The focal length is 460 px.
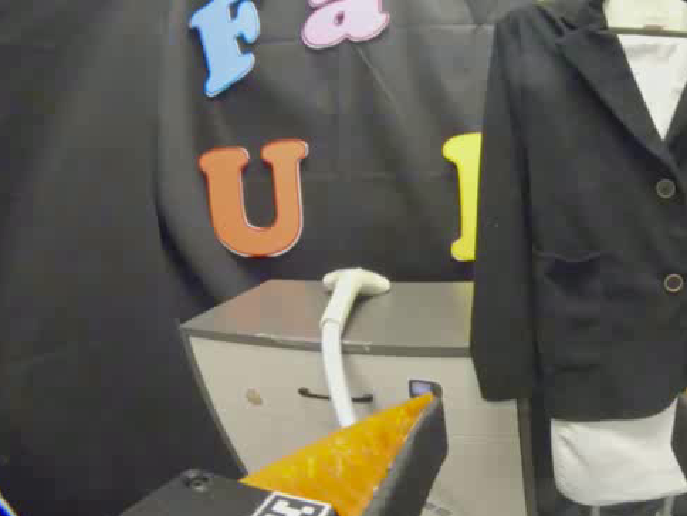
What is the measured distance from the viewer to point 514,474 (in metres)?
0.575

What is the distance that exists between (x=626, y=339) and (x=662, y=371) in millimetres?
67

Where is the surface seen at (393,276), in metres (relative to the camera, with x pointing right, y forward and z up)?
(0.118, 1.069, -0.048)

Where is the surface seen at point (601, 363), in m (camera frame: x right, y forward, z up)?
(0.288, 0.461, -0.149)

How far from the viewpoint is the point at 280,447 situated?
70.6cm

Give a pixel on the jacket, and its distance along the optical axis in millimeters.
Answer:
[640,201], 429 millimeters

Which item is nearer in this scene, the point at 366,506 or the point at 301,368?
the point at 366,506

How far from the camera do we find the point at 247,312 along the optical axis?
2.574 feet

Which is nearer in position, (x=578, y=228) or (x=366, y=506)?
(x=366, y=506)

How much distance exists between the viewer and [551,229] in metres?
0.481

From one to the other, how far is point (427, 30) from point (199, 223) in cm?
79.4

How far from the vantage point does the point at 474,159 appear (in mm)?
946

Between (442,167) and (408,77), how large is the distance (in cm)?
25.0

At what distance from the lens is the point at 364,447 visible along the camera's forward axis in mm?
121

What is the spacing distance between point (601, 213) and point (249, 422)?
653 mm

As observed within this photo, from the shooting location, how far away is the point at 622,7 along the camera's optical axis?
0.432 meters

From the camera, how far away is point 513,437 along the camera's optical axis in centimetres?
55.9

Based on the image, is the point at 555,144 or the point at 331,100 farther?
the point at 331,100
